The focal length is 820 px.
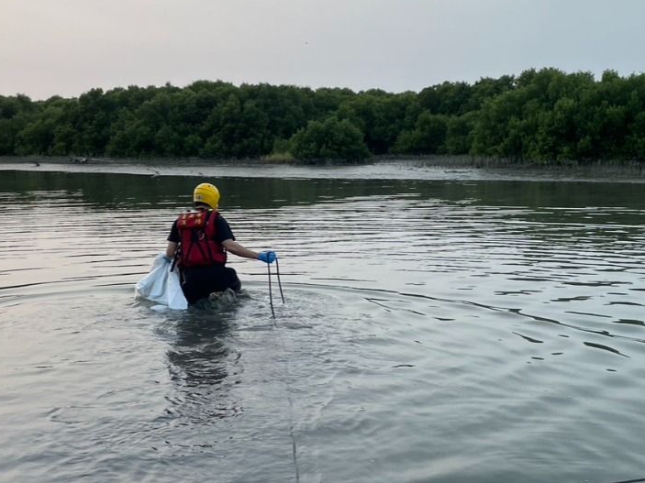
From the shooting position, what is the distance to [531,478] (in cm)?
655

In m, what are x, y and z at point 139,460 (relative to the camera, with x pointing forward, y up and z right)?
(6.57, -1.80, -1.50)

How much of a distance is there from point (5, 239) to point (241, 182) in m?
39.5

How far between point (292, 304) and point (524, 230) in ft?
45.0

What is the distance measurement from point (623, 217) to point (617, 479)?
24.4m

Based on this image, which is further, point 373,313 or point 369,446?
point 373,313

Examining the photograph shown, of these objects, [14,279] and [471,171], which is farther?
[471,171]

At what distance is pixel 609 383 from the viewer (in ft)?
30.0

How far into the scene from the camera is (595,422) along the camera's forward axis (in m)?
7.84

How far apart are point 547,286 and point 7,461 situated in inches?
429

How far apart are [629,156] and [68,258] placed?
66.9 metres

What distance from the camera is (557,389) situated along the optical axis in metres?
8.84

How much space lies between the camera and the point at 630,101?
77.6m

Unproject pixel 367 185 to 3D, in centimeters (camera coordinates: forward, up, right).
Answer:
(5470, 368, 291)

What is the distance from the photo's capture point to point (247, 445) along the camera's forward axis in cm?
696

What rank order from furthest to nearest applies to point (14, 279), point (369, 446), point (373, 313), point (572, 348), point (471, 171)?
1. point (471, 171)
2. point (14, 279)
3. point (373, 313)
4. point (572, 348)
5. point (369, 446)

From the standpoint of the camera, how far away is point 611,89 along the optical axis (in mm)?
79926

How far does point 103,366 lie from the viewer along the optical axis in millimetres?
9394

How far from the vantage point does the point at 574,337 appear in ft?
36.7

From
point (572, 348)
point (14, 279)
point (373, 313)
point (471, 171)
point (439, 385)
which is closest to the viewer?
point (439, 385)

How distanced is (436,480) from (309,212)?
2658cm

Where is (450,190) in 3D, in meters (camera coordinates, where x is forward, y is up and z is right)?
(47.74, 2.91, 7.24)

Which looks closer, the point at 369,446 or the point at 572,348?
the point at 369,446
